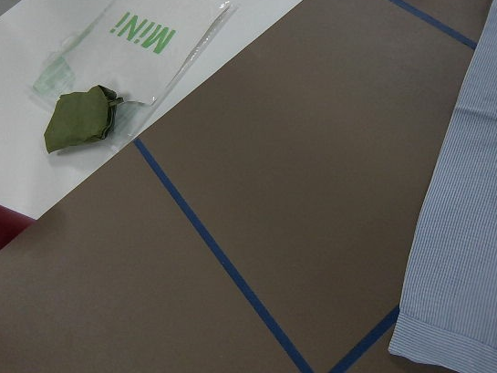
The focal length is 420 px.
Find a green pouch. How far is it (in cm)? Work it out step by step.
Position in the image: (82, 119)
Edges: (47, 126), (115, 108)
Span in the image = sqrt((115 - 47)^2 + (126 - 108)^2) = 70 px
Real span: about 12.4 cm
Depth = focal length * real span / span in the image = 420 * 12.4 / 70 = 74.4 cm
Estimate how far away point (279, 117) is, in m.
0.554
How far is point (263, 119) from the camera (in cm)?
55.9
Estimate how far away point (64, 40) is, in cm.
90.2
